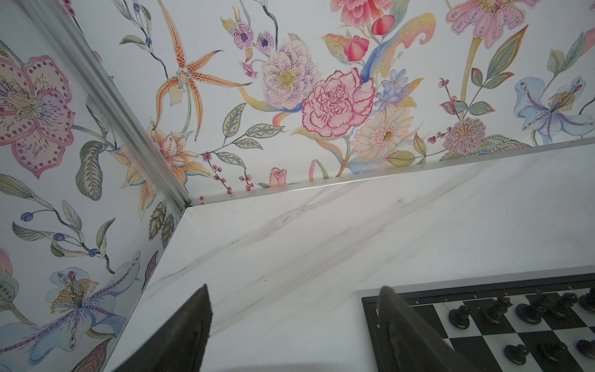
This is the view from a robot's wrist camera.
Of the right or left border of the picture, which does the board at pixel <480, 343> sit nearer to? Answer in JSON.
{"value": "right"}
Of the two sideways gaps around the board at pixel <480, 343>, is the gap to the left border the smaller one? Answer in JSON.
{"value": "no"}
